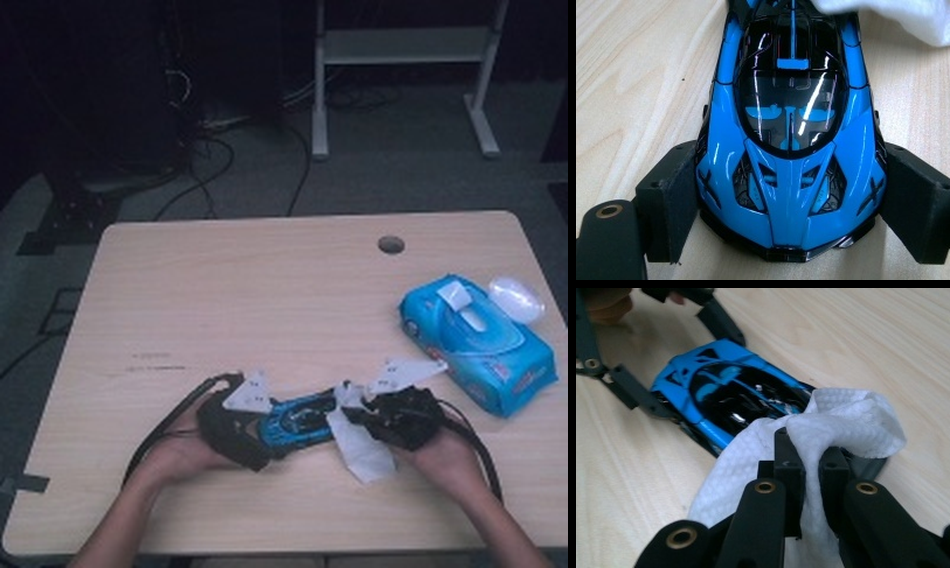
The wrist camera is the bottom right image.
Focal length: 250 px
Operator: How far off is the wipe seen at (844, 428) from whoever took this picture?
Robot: It's roughly 8.6 cm from the lens.
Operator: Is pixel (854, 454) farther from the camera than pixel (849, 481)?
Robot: yes
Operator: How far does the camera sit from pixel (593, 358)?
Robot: Close to 13.5 cm.
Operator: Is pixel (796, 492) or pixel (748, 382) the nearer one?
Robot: pixel (796, 492)
